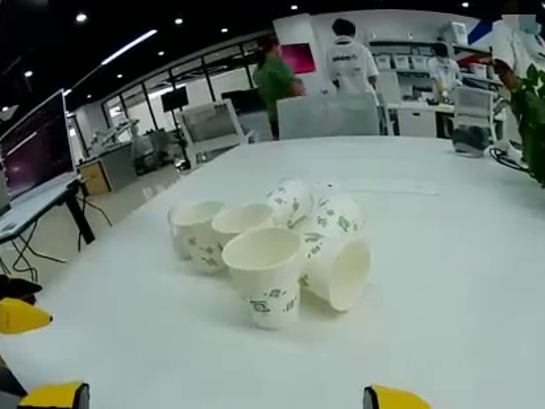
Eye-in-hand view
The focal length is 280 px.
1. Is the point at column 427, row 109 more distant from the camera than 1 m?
Yes
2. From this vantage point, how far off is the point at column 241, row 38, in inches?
~191.1 in
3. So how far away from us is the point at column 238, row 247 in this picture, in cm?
~26.7 cm
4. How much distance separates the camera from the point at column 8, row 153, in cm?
~54.4 cm
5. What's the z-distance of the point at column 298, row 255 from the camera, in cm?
~23.8 cm
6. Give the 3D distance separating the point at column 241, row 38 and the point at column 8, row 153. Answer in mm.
~5362 mm
